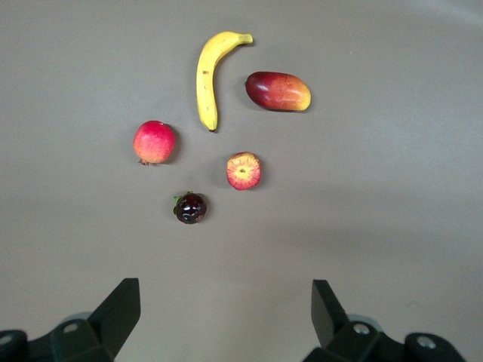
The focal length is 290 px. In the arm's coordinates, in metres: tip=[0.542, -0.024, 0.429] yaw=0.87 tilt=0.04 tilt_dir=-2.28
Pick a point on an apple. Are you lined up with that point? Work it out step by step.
Apple: at (244, 171)
Going straight down, the gripper lands at: (247, 196)
Error right in the picture ~ -0.003 m
Error up in the picture ~ 0.053 m
Picture right, in the arm's axes = (cos(yaw), sin(yaw)) = (cos(0.87), sin(0.87)) = (0.645, 0.764)
Picture up, in the arm's axes = (-sin(yaw), cos(yaw)) = (-0.764, 0.645)
Move = error right * picture right + error up * picture up = -0.003 * (0.645, 0.764) + 0.053 * (-0.764, 0.645) = (-0.042, 0.032) m
New position = tip + move = (0.542, -0.024) + (-0.042, 0.032) = (0.500, 0.008) m
Distance to move = sqrt((-0.042)**2 + 0.032**2) = 0.053 m
Lined up (within 0.02 m)? 0.053 >= 0.02, so no
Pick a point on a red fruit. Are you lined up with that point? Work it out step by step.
Red fruit: at (153, 143)
Going straight down, the gripper lands at: (247, 196)
Error right in the picture ~ -0.164 m
Error up in the picture ~ 0.105 m
Picture right, in the arm's axes = (cos(yaw), sin(yaw)) = (cos(0.87), sin(0.87)) = (0.645, 0.764)
Picture up, in the arm's axes = (-sin(yaw), cos(yaw)) = (-0.764, 0.645)
Move = error right * picture right + error up * picture up = -0.164 * (0.645, 0.764) + 0.105 * (-0.764, 0.645) = (-0.186, -0.058) m
New position = tip + move = (0.542, -0.024) + (-0.186, -0.058) = (0.356, -0.082) m
Distance to move = sqrt((-0.186)**2 + (-0.058)**2) = 0.195 m
Lined up (within 0.02 m)? 0.195 >= 0.02, so no
